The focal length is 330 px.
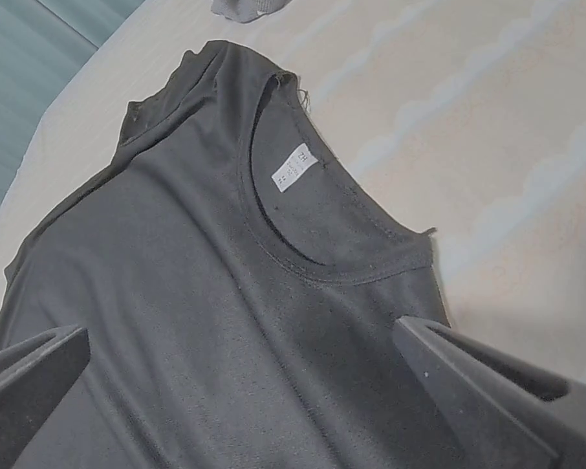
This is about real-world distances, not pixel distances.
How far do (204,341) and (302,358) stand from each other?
0.070 m

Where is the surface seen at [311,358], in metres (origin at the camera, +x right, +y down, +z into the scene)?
(0.010, 0.059, 0.162)

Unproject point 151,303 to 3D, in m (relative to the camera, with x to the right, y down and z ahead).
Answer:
(-0.105, 0.056, 0.243)

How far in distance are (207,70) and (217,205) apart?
181 millimetres

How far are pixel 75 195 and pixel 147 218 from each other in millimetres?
228

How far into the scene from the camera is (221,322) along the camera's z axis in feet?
0.658

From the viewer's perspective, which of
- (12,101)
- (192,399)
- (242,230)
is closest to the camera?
(192,399)

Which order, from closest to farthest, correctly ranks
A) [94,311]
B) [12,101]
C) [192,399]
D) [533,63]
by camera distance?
[533,63] → [192,399] → [94,311] → [12,101]

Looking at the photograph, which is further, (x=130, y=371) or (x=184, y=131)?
(x=184, y=131)

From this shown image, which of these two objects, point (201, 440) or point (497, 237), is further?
point (201, 440)

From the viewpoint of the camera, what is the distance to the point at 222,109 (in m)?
0.282

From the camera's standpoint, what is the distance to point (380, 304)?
0.508ft

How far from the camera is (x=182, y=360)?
206 millimetres

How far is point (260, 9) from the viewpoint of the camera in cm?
32.5

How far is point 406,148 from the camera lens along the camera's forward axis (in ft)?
0.591

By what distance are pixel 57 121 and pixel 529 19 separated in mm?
1188

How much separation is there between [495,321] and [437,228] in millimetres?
48

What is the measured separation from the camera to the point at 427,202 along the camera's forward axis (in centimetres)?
16.3

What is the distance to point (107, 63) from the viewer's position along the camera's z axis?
0.791m

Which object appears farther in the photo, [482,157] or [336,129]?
[336,129]

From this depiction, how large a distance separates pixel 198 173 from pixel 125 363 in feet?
0.537

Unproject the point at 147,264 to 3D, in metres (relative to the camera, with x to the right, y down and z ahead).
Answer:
(-0.119, 0.028, 0.265)

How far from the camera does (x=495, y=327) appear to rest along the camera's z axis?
12.8 centimetres
